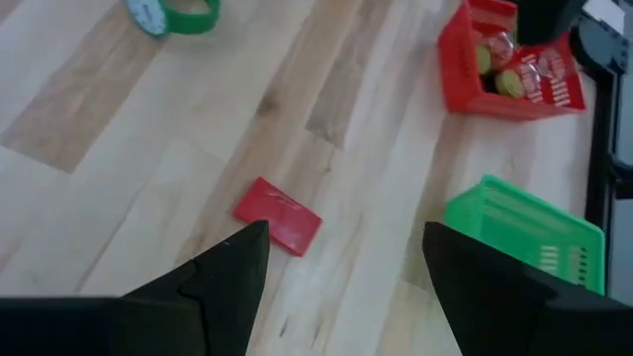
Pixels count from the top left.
To get to the green wristwatch, must the small red block @ x=267, y=204 move right or left in the picture?
left
To widen the gap from the green wristwatch, which vertical direction should the gripper move in the picture?
down
In this photo, which way must the small red block @ x=267, y=204 travel vertically to reach the green wristwatch: up or down?
up
